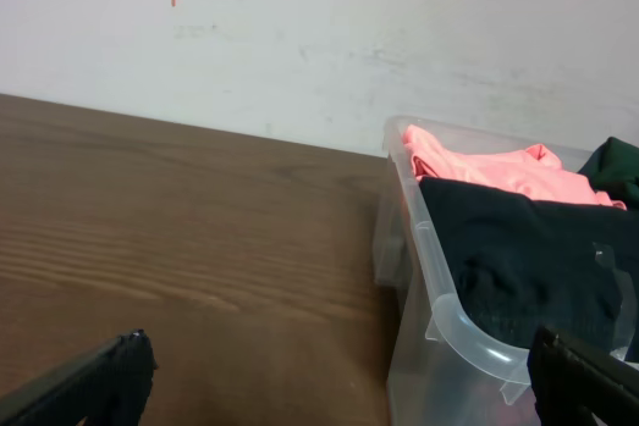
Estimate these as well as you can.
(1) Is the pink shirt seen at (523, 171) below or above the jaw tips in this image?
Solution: The pink shirt seen at (523, 171) appears above the jaw tips in the image.
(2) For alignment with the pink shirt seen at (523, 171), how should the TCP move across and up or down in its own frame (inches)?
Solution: Aligning the claw with the pink shirt seen at (523, 171) in the gripper's own frame takes 6.1 in to the right and 1.7 in down.
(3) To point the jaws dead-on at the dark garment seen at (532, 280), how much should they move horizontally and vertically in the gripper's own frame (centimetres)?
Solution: It's 10.3 cm to the right and 5.1 cm down.
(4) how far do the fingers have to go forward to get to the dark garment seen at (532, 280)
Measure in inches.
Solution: 3.7 in along the approach axis.
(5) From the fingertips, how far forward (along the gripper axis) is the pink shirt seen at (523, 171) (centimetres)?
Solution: Looks like 23.0 cm.
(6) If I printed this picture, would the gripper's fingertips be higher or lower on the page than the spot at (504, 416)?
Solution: The gripper's fingertips are higher in the picture.
